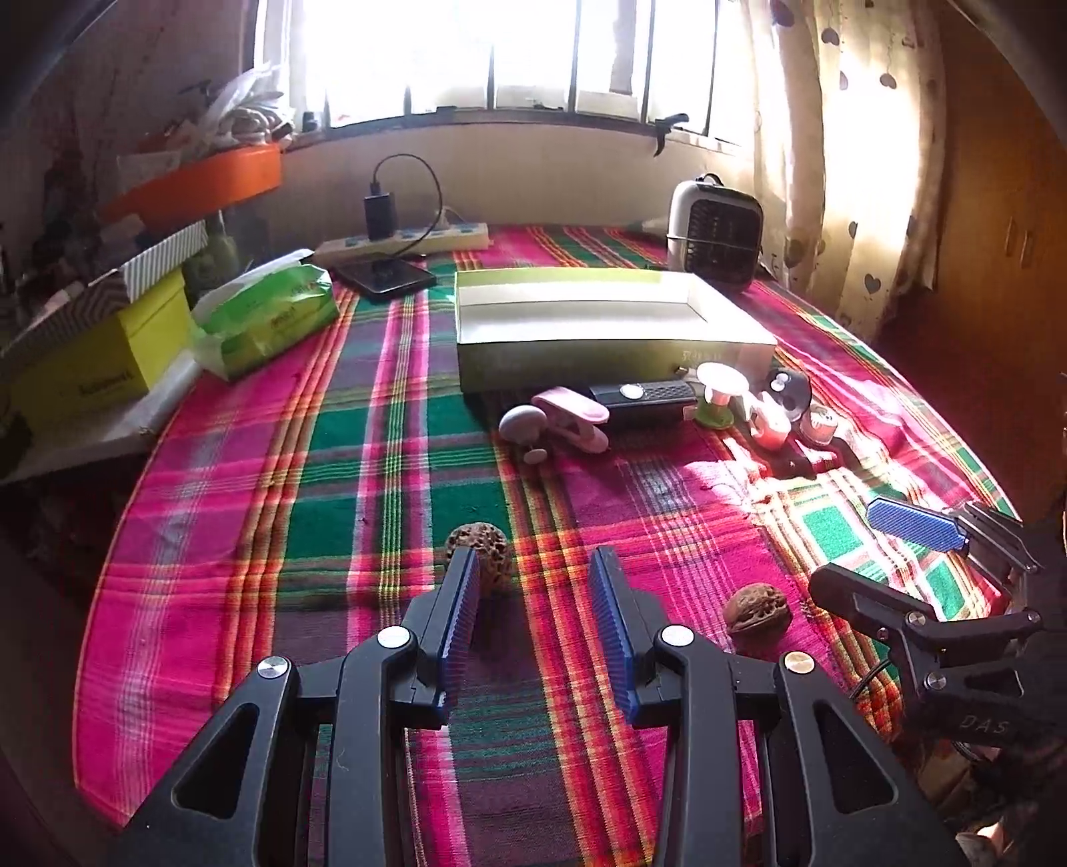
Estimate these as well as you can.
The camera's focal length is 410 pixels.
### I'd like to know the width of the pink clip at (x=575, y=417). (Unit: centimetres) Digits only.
2.6

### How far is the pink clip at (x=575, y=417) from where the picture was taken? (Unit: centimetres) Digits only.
22.3

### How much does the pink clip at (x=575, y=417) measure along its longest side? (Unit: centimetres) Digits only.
4.6

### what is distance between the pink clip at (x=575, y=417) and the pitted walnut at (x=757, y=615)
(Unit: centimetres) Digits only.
13.8

